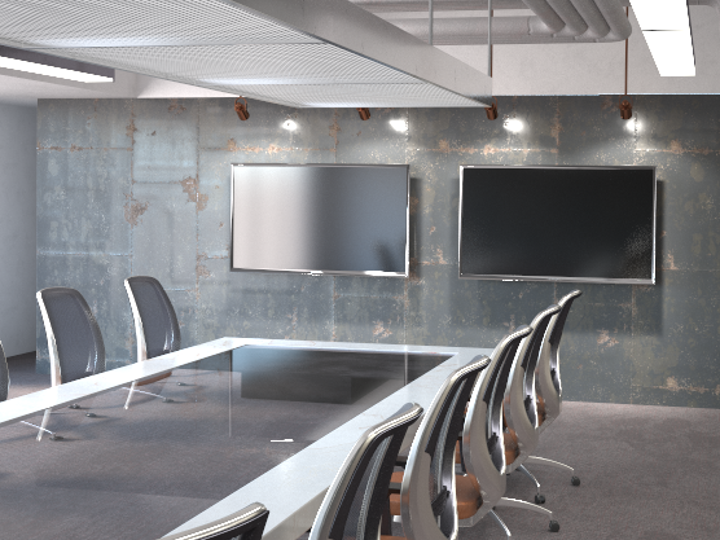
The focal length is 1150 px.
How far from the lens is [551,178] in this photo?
9292 mm

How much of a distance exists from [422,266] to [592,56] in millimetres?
2262

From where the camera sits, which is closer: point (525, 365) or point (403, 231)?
point (525, 365)

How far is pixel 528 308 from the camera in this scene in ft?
31.3

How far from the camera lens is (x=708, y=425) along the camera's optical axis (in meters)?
8.48

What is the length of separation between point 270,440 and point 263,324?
226 inches

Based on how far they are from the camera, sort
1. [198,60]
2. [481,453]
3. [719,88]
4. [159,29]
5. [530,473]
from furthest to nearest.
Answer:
1. [719,88]
2. [530,473]
3. [198,60]
4. [481,453]
5. [159,29]

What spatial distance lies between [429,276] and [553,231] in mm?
1158

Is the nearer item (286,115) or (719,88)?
(719,88)

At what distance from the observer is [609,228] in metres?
9.17

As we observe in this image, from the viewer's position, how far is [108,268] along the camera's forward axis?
35.0 ft

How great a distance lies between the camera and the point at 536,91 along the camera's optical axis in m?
9.40

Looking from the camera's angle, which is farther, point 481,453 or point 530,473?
point 530,473

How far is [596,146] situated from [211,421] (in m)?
5.32

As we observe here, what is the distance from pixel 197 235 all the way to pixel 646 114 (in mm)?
4081

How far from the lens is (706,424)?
854 cm

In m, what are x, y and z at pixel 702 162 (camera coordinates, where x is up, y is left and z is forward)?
(0.86, -2.76, 9.04)

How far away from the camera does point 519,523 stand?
6.00m

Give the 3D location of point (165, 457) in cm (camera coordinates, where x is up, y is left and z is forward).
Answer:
(-68, 70, 426)

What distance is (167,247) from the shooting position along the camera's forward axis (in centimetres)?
1048

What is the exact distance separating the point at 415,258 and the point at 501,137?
1.27 m

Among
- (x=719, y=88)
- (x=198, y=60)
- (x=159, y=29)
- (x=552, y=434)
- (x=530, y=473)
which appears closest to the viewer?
(x=159, y=29)

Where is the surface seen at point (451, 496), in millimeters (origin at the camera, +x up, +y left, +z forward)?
(-797, -324, 4070)
